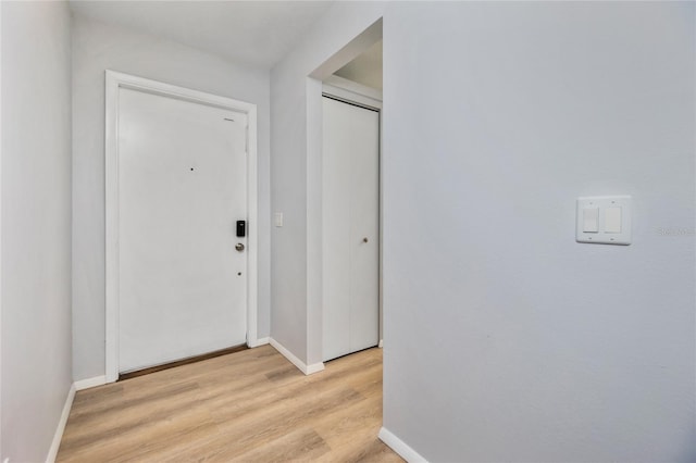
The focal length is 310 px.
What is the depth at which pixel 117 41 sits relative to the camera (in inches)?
83.2

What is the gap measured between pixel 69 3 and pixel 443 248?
259 centimetres

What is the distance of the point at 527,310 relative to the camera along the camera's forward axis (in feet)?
3.30

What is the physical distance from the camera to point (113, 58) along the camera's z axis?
2.10 meters

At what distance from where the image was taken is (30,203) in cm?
120

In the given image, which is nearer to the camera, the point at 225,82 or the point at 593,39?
the point at 593,39

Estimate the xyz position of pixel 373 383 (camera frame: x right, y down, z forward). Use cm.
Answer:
(17, 103, 211)

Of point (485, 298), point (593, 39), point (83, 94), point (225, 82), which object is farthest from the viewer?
point (225, 82)

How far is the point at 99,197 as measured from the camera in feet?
6.81

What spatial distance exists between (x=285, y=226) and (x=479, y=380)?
5.81 ft

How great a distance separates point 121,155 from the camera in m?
2.15

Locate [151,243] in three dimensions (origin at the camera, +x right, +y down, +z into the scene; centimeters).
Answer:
(-144, 9, 227)

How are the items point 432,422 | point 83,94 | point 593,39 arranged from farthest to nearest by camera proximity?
point 83,94 → point 432,422 → point 593,39

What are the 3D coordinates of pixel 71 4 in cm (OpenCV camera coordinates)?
(-168, -138, 189)

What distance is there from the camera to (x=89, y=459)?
56.5 inches

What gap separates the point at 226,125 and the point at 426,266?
6.76ft

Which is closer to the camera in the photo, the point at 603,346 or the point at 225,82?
the point at 603,346

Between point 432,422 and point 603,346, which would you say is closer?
point 603,346

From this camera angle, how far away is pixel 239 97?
2572 millimetres

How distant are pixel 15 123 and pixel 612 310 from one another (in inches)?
76.1

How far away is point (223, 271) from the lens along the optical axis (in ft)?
8.43

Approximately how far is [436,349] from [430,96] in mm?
1067

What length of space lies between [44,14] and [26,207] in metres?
0.91
